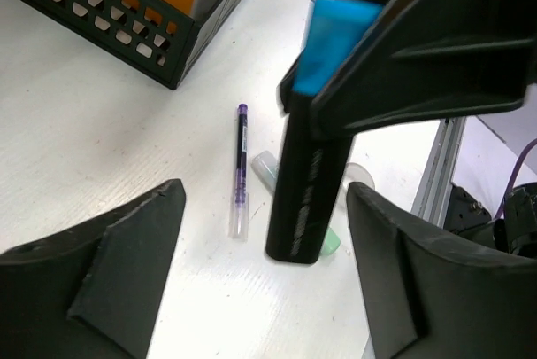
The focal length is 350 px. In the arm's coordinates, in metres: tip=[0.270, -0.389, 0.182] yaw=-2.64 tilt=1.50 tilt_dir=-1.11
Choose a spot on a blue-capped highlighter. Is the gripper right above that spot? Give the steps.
Blue-capped highlighter: pixel (311, 164)
Spot straight below the gripper: (263, 188)
Offset right in the image ~ 0.006 m
Offset up in the image ~ -0.002 m
Image right, in the arm's axes = (cos(yaw), sin(yaw)) = (cos(-2.64), sin(-2.64)) = (-0.877, -0.481)
Image up, in the arm's axes = (-sin(yaw), cos(yaw)) = (0.481, -0.877)
Move = offset right * image right + offset up * image up = 0.006 * (-0.877, -0.481) + (-0.002) * (0.481, -0.877) = (-0.006, -0.001) m
New position = tip + move = (0.270, -0.389) + (-0.006, -0.001) = (0.264, -0.390) m
Length of the move = sqrt((-0.006)**2 + (-0.001)**2) = 0.006 m
Lined up (within 0.02 m)? 0.006 < 0.02, so yes
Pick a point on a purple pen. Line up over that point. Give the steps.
Purple pen: pixel (239, 223)
Spot straight below the gripper: (263, 188)
Offset right in the image ~ 0.050 m (as if seen from straight overhead; perspective puts the point's pixel left of the landing spot)
Offset up in the image ~ 0.050 m (as if seen from straight overhead; perspective puts the point's pixel below the landing spot)
Image right, in the arm's axes = (cos(yaw), sin(yaw)) = (cos(-2.64), sin(-2.64)) = (-0.877, -0.481)
Image up, in the arm's axes = (-sin(yaw), cos(yaw)) = (0.481, -0.877)
Move = offset right * image right + offset up * image up = 0.050 * (-0.877, -0.481) + 0.050 * (0.481, -0.877) = (-0.020, -0.068) m
New position = tip + move = (0.270, -0.389) + (-0.020, -0.068) = (0.250, -0.457) m
Length of the move = sqrt((-0.020)**2 + (-0.068)**2) = 0.071 m
Lined up to begin with (within 0.02 m)? 0.071 >= 0.02, so no
